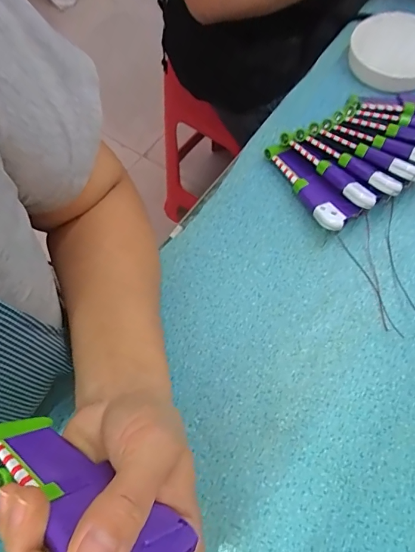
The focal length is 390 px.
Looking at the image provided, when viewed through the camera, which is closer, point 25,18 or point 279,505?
point 25,18

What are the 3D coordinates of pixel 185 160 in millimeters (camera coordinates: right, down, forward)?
(-76, -420, 1537)

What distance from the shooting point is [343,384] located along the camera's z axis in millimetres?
321

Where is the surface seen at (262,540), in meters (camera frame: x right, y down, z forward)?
(0.041, 0.196, 0.266)

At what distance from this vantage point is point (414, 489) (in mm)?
279

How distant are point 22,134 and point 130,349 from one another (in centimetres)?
13.3

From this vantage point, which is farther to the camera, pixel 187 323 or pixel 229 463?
pixel 187 323

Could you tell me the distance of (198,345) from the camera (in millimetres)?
343

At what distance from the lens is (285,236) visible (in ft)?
1.31

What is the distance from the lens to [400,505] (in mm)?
274

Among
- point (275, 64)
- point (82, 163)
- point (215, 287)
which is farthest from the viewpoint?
point (275, 64)

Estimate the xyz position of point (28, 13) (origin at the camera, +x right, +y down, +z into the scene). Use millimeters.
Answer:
(-98, -144, 242)

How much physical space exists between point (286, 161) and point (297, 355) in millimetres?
210

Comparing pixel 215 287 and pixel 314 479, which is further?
pixel 215 287

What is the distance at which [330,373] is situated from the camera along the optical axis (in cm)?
32.6

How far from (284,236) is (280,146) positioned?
0.340 ft

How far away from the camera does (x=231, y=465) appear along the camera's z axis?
293 mm

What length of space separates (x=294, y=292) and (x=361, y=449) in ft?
0.48

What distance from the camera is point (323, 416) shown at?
0.31m

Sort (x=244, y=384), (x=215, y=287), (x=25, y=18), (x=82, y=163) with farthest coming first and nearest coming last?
(x=215, y=287), (x=244, y=384), (x=82, y=163), (x=25, y=18)

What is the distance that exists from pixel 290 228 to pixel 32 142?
249mm

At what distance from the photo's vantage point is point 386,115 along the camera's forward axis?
0.43m

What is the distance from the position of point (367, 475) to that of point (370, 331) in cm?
12.3
